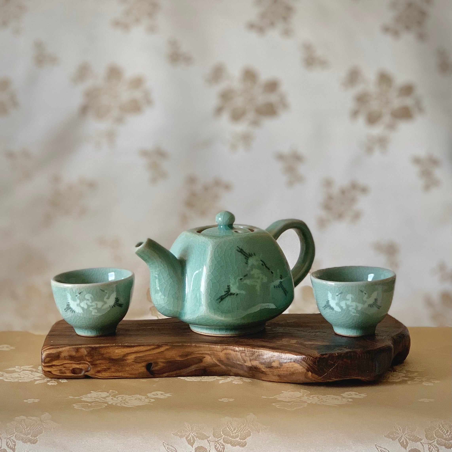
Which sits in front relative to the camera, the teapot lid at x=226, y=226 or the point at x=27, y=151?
The teapot lid at x=226, y=226.
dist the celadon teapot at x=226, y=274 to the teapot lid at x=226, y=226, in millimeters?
55 mm.
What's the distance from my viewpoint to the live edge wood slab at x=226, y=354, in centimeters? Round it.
84 cm.
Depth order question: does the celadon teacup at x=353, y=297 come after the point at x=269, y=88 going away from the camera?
No.
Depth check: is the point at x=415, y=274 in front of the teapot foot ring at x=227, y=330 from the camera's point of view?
No.
